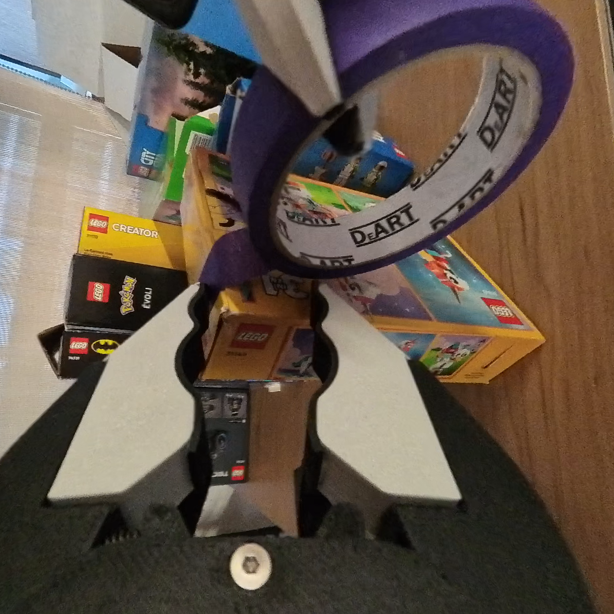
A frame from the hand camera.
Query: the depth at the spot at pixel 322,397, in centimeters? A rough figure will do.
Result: 8 centimetres.
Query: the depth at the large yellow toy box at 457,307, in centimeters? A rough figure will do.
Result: 21 centimetres.
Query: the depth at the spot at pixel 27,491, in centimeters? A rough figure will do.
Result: 6 centimetres.
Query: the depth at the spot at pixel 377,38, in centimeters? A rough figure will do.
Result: 7 centimetres.
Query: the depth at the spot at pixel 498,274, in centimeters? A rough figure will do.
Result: 25 centimetres.
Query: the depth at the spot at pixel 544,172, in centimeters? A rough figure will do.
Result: 24 centimetres.
